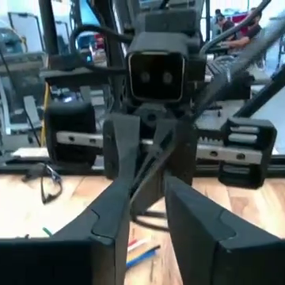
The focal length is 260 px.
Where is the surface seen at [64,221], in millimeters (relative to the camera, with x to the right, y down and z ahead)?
(-141, 142, 452)

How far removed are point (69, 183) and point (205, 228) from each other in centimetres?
54.9

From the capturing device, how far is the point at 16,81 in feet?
6.983

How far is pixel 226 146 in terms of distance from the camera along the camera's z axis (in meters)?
0.225

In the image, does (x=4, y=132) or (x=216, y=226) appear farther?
(x=4, y=132)

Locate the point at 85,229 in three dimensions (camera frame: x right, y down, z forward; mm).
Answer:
(-14, 21, 61)

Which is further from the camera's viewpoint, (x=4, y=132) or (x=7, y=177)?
(x=4, y=132)

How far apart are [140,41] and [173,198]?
0.153m

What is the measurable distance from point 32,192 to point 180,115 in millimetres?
450

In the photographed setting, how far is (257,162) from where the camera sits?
0.216 m

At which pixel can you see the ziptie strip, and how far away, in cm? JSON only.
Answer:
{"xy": [162, 154], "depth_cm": 19.3}

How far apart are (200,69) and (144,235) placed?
0.291 m

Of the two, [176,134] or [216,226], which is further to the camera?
[176,134]

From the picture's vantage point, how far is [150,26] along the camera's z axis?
236 mm

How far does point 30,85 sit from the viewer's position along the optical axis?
2167mm

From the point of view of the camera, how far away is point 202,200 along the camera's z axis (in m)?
0.082

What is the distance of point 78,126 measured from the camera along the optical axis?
9.36 inches

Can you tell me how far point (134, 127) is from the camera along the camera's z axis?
209 millimetres

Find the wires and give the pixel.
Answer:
(142, 256)
